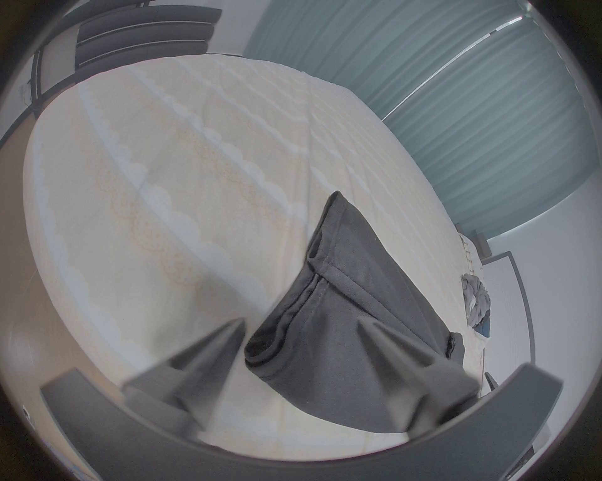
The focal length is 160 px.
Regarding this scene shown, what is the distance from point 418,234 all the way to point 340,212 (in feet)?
0.920

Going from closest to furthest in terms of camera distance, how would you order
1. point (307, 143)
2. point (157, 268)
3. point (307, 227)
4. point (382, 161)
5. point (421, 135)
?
point (157, 268) → point (307, 227) → point (307, 143) → point (382, 161) → point (421, 135)

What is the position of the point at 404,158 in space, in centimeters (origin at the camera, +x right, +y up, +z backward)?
(51.1, 40.2, -66.1)

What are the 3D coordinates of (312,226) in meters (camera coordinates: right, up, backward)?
(0.012, 0.013, -0.149)

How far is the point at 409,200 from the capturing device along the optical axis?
0.377 metres

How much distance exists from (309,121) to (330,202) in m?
0.173

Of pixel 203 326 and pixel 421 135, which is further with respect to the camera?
pixel 421 135

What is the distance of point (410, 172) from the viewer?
0.587m

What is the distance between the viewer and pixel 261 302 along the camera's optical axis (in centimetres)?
9.8

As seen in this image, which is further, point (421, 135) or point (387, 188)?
point (421, 135)

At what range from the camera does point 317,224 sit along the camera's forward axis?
6.09 inches

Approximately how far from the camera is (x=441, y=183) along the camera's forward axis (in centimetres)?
120.8

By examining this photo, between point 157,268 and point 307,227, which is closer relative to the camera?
point 157,268

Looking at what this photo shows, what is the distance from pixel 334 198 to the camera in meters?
0.180

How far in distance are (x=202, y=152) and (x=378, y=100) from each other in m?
1.618

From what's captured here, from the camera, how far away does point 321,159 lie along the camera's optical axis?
0.205 metres

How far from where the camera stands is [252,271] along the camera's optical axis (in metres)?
0.103

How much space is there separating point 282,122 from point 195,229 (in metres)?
0.198

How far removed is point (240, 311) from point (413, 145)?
171.5 centimetres

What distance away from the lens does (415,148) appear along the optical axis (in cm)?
113.7

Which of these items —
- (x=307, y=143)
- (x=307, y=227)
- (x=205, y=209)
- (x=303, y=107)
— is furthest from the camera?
(x=303, y=107)

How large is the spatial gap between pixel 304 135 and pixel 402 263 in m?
0.242

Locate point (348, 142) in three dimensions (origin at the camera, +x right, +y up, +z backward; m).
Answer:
(0.100, 0.200, -0.296)
